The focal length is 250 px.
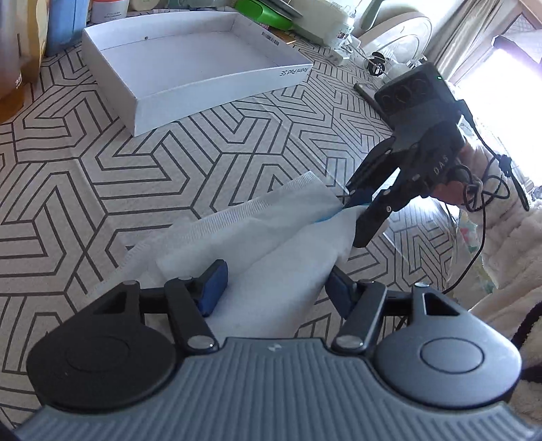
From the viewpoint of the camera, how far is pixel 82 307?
0.11 meters

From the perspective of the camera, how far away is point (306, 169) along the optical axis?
10.22 inches

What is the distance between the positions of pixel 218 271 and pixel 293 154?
167 millimetres

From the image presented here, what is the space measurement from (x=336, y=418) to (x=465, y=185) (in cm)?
28.2

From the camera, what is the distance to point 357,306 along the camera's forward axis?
0.262 ft

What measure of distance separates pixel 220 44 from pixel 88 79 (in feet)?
0.69

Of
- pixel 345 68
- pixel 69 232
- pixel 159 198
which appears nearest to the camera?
pixel 69 232

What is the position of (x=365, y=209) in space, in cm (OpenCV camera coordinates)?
(7.6, 0.0, 20.0)

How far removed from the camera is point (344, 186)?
273mm

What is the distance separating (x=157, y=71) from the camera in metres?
0.24

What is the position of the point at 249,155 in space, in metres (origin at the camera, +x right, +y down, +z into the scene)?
(-0.022, -0.050, 0.234)

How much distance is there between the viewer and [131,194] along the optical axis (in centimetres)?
16.4

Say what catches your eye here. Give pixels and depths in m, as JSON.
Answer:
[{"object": "zigzag-patterned tabletop", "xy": [169, 163], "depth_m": 0.192}]

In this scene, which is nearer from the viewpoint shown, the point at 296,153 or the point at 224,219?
the point at 224,219

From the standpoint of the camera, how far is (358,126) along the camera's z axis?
0.37 metres

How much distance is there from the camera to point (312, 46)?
1.631 ft

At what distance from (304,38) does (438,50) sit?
249.7cm
